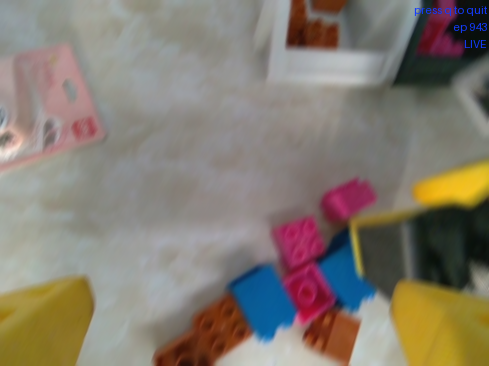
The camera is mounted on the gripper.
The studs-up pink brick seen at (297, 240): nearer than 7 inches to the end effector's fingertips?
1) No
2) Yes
2
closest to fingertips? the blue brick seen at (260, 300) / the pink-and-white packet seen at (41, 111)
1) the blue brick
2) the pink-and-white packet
1
